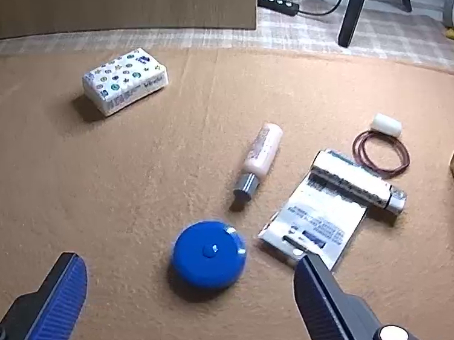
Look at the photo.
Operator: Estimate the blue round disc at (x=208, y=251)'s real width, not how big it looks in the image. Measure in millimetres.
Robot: around 50 millimetres
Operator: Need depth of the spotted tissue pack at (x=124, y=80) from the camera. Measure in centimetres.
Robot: around 35.7 centimetres
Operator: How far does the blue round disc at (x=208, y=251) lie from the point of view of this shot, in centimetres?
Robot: around 24.8 centimetres
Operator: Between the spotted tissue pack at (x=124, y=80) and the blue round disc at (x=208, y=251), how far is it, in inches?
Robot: around 7.7 inches
